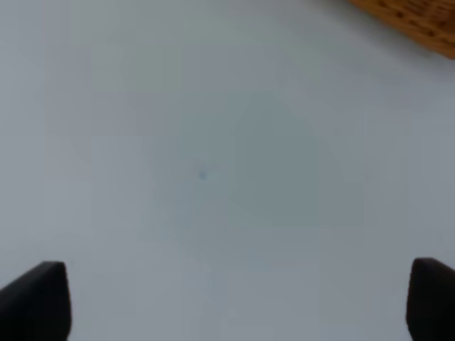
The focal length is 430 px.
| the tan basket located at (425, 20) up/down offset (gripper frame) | Up: 2.2 inches |
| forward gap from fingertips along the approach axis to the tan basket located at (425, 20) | 9.2 inches |
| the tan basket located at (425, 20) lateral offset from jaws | Right: 5.5 inches |
